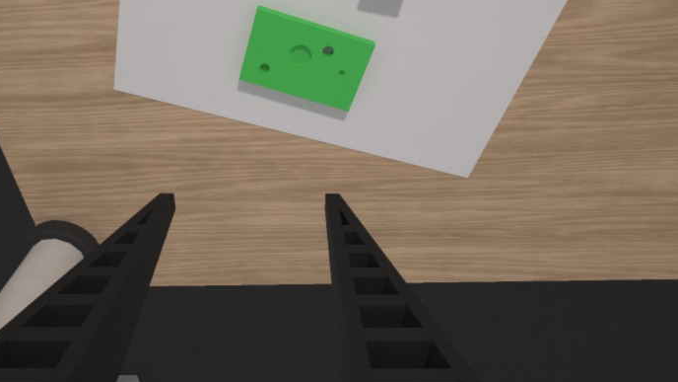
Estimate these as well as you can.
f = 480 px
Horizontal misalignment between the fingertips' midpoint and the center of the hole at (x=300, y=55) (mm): 94
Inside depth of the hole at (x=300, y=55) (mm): 3
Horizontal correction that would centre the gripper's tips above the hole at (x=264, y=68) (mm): 112
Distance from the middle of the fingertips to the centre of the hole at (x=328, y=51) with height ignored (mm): 94
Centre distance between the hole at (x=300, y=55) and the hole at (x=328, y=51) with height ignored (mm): 26
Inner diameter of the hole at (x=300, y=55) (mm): 20
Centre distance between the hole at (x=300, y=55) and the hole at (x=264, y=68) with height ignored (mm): 37
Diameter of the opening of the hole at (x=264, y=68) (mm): 10
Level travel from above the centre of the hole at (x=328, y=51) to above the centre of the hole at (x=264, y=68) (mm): 63
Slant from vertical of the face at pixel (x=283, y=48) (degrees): 90
